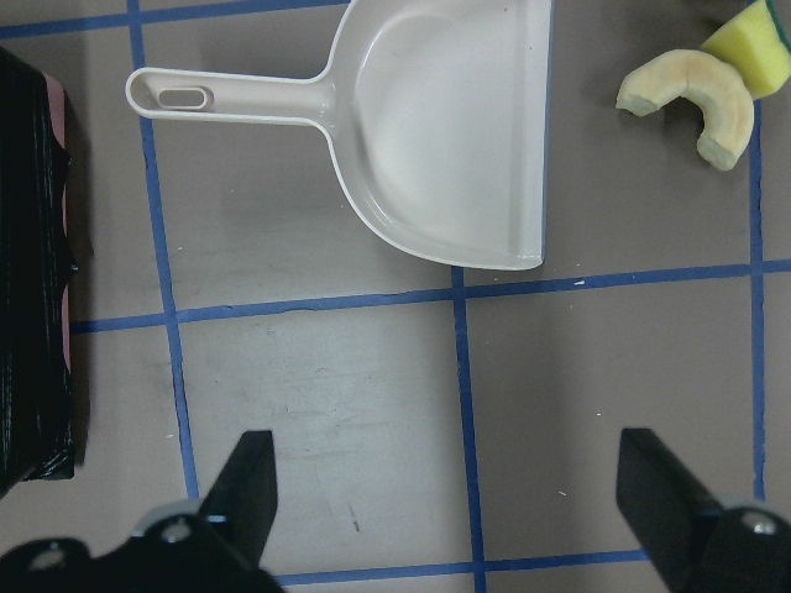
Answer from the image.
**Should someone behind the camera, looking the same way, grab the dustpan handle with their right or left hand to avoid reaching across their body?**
left

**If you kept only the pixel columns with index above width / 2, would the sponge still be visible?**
yes

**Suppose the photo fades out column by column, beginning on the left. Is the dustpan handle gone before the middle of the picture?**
yes

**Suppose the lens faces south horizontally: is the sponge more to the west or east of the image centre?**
west

